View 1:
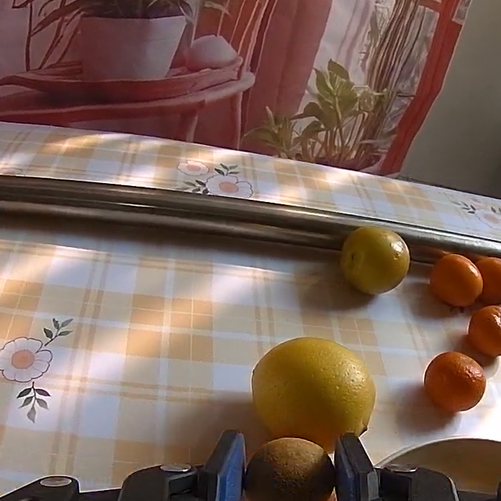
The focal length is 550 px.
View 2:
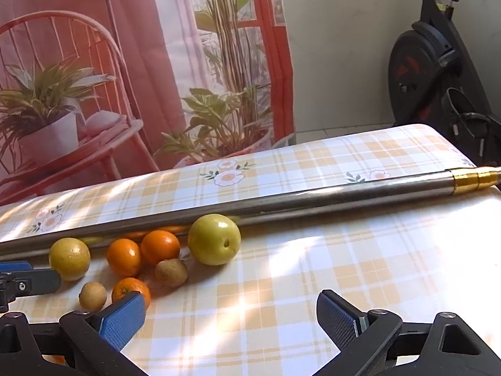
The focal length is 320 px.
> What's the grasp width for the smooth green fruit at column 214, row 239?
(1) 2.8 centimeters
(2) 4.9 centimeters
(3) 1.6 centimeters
2
